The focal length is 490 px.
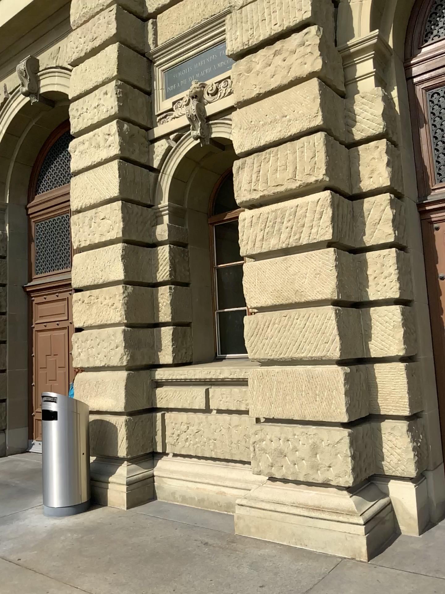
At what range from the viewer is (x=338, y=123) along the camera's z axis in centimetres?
451

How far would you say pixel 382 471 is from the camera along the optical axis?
441cm

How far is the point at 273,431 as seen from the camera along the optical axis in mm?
4348

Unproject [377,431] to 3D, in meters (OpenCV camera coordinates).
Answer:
(1.39, 1.26, 4.40)

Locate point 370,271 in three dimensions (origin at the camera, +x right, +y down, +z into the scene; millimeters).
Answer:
(1349, -172, 4461)

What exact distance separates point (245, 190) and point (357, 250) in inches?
45.6

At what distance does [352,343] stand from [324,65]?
250 cm

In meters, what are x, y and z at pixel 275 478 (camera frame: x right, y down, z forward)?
(0.48, 1.67, 4.40)

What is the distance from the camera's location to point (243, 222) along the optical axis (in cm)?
459

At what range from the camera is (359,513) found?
377 cm

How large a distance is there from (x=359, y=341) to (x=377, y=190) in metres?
1.38

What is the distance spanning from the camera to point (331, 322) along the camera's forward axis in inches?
168

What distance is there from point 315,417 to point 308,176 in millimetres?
2095

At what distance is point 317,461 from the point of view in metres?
4.16

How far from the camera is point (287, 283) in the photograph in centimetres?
441

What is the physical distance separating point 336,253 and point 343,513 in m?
2.16

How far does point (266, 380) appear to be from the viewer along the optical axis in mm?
4449
